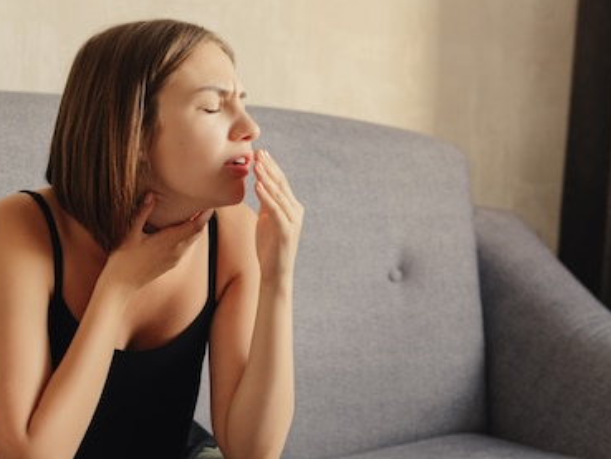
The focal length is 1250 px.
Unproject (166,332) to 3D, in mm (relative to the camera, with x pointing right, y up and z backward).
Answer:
(-163, -120, -1453)

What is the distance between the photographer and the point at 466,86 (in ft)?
9.02

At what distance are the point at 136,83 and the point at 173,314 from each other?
0.28m

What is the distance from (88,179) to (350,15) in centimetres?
130

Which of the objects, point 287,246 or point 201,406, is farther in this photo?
point 201,406

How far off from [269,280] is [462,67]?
144 centimetres

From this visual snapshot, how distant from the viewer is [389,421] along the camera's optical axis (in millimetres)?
2117

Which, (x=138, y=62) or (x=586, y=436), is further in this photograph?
(x=586, y=436)

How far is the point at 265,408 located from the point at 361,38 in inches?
52.0

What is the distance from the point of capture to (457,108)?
2.75 meters

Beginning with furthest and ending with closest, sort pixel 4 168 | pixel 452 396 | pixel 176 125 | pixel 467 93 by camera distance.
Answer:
pixel 467 93 > pixel 452 396 > pixel 4 168 > pixel 176 125

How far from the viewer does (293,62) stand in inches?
97.6

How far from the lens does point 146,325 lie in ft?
4.75

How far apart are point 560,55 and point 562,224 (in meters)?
0.38

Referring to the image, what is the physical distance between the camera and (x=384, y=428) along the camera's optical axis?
211cm

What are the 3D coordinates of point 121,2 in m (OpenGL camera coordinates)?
(-0.33, 0.41, -2.25)

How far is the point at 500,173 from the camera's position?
2.83 meters

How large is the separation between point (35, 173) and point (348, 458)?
685 millimetres

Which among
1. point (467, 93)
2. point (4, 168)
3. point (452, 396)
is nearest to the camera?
point (4, 168)

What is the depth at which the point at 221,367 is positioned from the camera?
57.8 inches

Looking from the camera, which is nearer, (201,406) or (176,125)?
(176,125)

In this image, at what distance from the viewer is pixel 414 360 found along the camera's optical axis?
216cm

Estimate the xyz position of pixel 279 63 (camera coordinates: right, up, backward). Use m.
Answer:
(-0.05, 0.32, -2.46)
